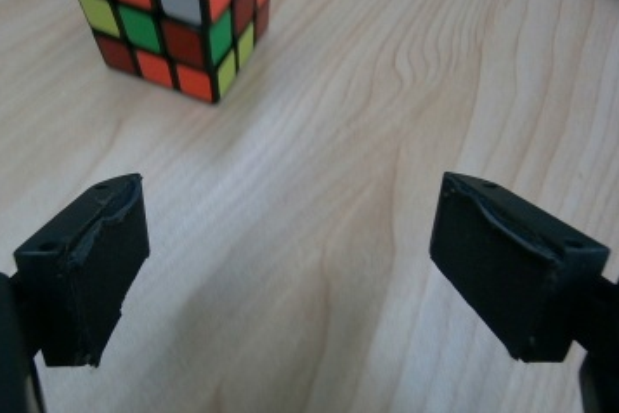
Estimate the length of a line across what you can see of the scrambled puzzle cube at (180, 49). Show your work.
Real size ≈ 6.4 cm
Edges: (99, 49), (252, 49)
Size in pixels = 252 − 99 = 153 px
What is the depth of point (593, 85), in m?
0.171
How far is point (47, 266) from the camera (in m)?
0.065
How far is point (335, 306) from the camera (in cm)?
12.2
